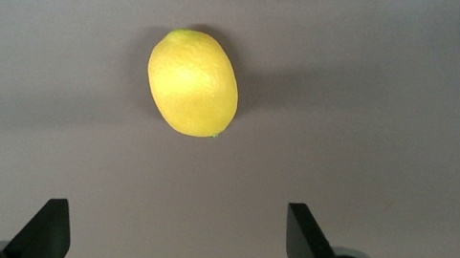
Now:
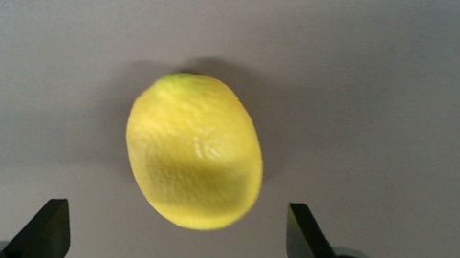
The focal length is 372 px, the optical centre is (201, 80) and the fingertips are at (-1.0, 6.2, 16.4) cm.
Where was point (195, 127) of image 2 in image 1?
[193, 57]
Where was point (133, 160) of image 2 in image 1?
[153, 83]
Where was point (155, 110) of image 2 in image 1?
[167, 49]
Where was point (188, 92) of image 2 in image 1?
[188, 37]
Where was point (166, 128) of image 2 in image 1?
[175, 59]
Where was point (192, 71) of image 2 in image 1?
[191, 31]
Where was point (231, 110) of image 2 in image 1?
[216, 51]
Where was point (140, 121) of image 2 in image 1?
[157, 57]
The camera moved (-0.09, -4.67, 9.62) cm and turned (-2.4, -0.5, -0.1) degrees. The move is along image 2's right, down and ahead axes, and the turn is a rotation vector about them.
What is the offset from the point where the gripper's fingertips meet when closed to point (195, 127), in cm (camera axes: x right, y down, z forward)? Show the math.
Same point in image 1: (193, 57)
Lens distortion: small
With the camera's turn undone = (193, 57) rotated by (2.4, 0.5, 0.1) degrees = (196, 41)
Disparity in y = 41 − 127 = -86 px
Pixels from centre = 41 − 80 = -39 px
Depth = (focal length × move down − pixels from centre × move ahead) ÷ disparity = (372 × (-4.67) − (-39) × 9.62) ÷ (-86) = (-1737.24 − (-375.18)) ÷ (-86) = -1362.06 ÷ (-86) = 15.8 cm
Right of the camera = (x − centre x) × depth ÷ focal length = (195 − 201) × 15.8 ÷ 372 = -0.3 cm
Down from the camera = (y − centre y) × depth ÷ focal length = (127 − 80) × 15.8 ÷ 372 = 2.0 cm
Offset = (right, down, depth) − fingertips = (-0.3, 2.0, 15.8) − (-1.0, 6.2, 16.4) = (0.7, -4.2, -0.6) cm
Between the fingers? no
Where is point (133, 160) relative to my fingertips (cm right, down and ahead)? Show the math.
Same point in image 1: (153, 83)
Lens distortion: small
With the camera's turn undone = (153, 83) rotated by (2.4, 0.5, 0.1) degrees = (156, 67)
Disparity in y = 67 − 160 = -93 px
Pixels from centre = 67 − 80 = -13 px
Depth = (focal length × move down − pixels from centre × move ahead) ÷ disparity = (372 × (-4.67) − (-13) × 9.62) ÷ (-93) = (-1737.24 − (-125.06)) ÷ (-93) = -1612.18 ÷ (-93) = 17.3 cm
Right of the camera = (x − centre x) × depth ÷ focal length = (133 − 201) × 17.3 ÷ 372 = -3.2 cm
Down from the camera = (y − centre y) × depth ÷ focal length = (160 − 80) × 17.3 ÷ 372 = 3.7 cm
Offset = (right, down, depth) − fingertips = (-3.2, 3.7, 17.3) − (-1.0, 6.2, 16.4) = (-2.2, -2.5, 0.9) cm
Between the fingers? no
